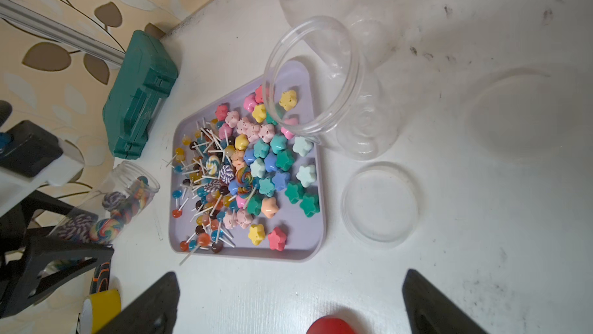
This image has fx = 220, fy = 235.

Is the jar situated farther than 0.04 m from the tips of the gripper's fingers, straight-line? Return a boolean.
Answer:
True
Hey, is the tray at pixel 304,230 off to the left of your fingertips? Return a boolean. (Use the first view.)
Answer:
False
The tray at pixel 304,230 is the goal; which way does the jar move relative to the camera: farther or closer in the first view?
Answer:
Farther
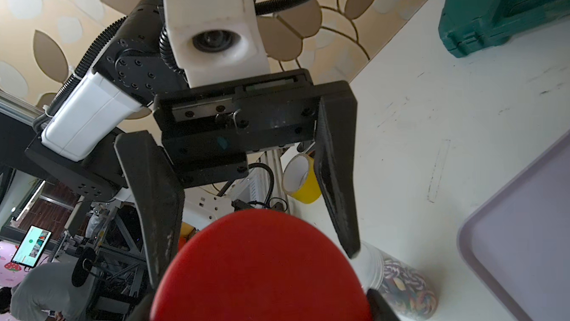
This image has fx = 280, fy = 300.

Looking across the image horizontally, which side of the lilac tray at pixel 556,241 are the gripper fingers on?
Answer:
Left
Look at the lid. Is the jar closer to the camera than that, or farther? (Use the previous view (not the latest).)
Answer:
Closer
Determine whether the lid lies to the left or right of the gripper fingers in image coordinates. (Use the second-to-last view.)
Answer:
Right
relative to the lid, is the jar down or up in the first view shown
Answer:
Up
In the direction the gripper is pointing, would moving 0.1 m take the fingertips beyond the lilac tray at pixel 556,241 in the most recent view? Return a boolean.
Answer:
False
